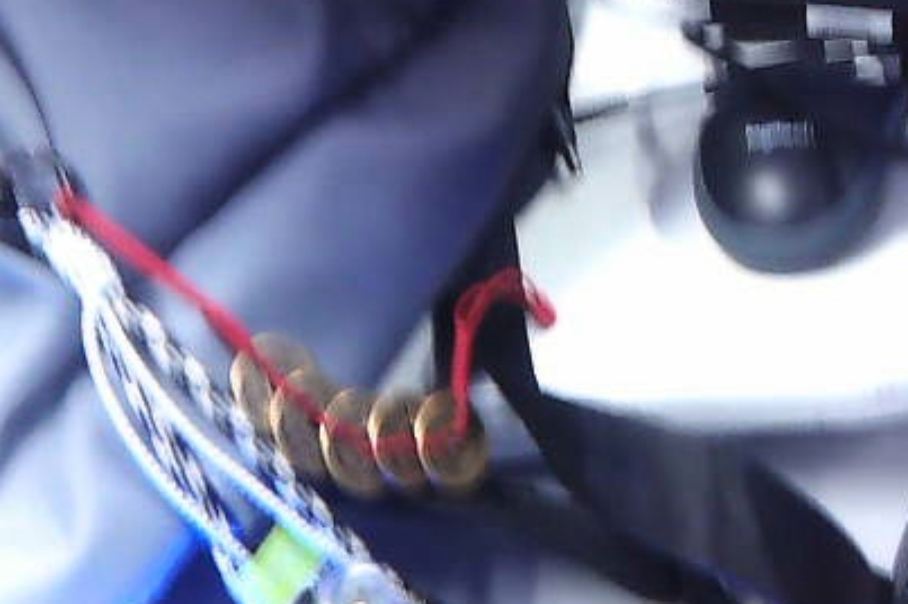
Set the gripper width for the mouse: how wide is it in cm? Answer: 5.5
